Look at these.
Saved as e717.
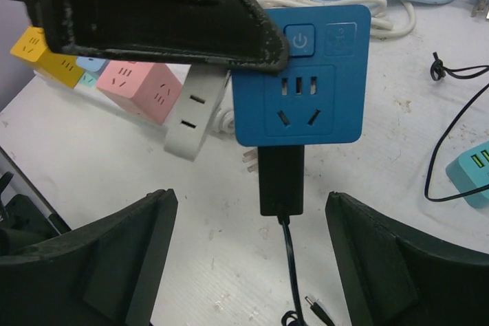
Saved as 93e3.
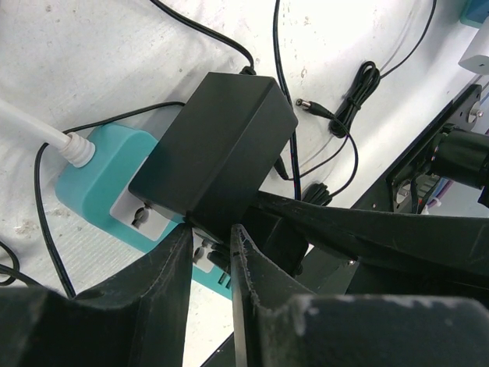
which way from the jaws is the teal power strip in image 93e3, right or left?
Left.
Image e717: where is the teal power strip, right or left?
Right.
